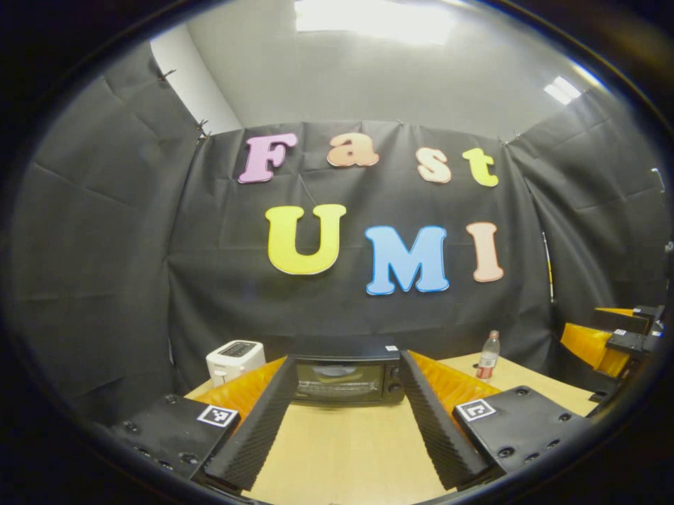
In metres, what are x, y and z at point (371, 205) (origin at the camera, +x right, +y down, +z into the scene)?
(0.154, -0.242, 0.992)

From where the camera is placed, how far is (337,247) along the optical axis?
0.94 m

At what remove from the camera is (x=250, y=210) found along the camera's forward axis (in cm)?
98.3

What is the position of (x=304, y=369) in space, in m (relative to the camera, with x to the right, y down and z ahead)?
(-0.093, 0.371, 0.545)

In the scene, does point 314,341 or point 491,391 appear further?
point 314,341

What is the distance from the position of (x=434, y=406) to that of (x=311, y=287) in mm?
859

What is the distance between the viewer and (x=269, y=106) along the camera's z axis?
2.08m

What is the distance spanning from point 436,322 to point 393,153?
3.196 ft

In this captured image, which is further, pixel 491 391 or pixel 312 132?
pixel 312 132

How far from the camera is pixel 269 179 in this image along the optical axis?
1036 millimetres

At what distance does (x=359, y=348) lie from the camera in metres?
0.62

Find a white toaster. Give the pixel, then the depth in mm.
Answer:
(234, 358), 556 mm

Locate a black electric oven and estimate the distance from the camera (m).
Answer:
[347,379], 0.534 m

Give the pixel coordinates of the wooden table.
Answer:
[340, 456]

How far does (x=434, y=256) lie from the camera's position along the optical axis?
93.2 centimetres

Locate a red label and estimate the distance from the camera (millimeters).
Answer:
(485, 372), 535 millimeters

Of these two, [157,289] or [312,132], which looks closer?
[157,289]

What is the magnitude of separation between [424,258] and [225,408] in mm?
970

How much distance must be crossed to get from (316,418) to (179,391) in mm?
813

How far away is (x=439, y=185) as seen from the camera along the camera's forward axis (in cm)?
101.5

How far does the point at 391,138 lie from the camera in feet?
3.57
